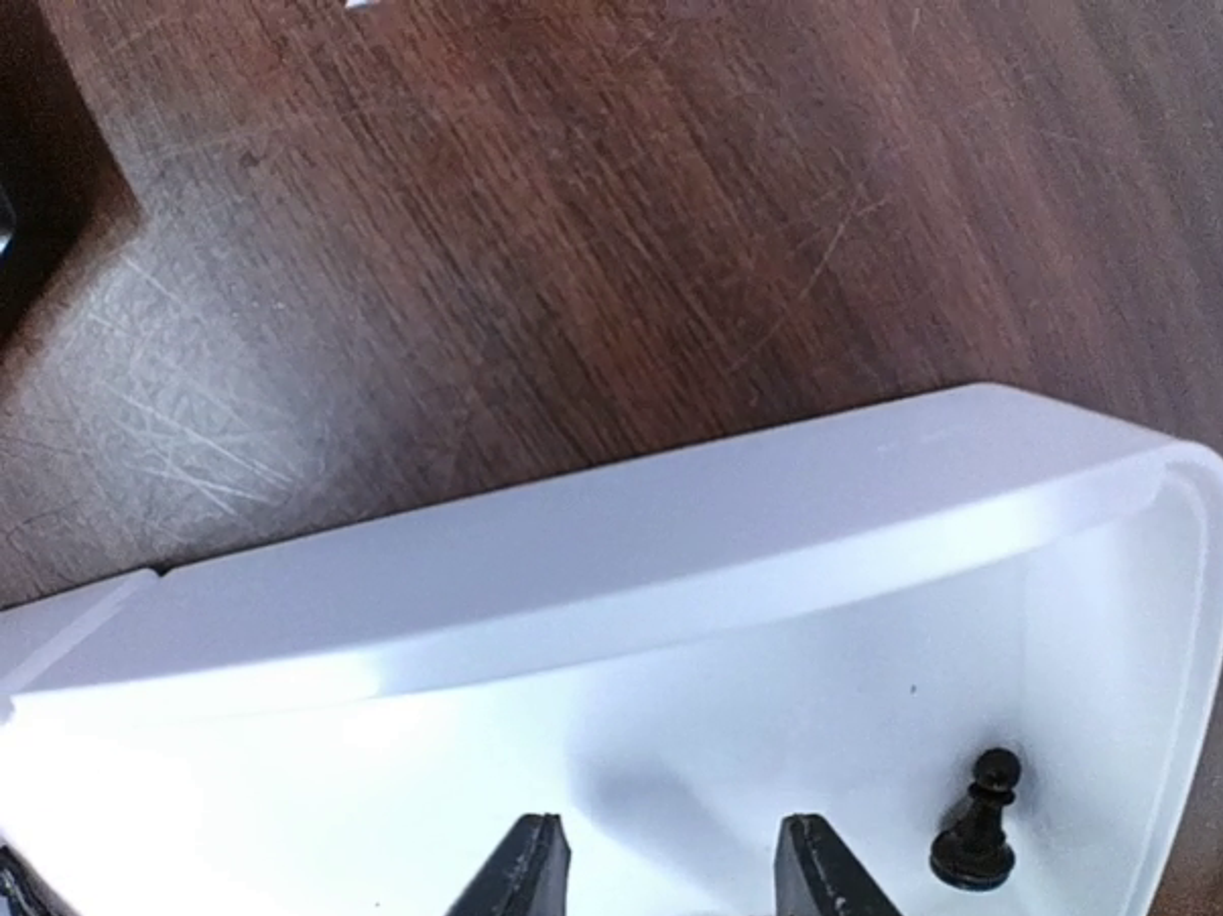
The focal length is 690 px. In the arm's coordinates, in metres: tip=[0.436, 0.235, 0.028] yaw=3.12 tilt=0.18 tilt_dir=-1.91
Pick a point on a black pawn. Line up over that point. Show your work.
Black pawn: pixel (972, 858)
Going straight down, the gripper lands at: (667, 809)
Offset right in the image: about 0.051 m
Offset up in the image: about -0.012 m
Image right, in the arm's axes = (cos(yaw), sin(yaw)) = (cos(3.12), sin(3.12)) = (-1.000, 0.022)
Image up, in the arm's axes = (-sin(yaw), cos(yaw)) = (-0.022, -1.000)
Move = offset right * image right + offset up * image up = 0.051 * (-1.000, 0.022) + (-0.012) * (-0.022, -1.000) = (-0.051, 0.013) m
New position = tip + move = (0.436, 0.235) + (-0.051, 0.013) = (0.385, 0.248) m
Distance to move = sqrt((-0.051)^2 + 0.013^2) = 0.053 m
Lined up before the move (within 0.02 m)? 0.053 >= 0.02, so no
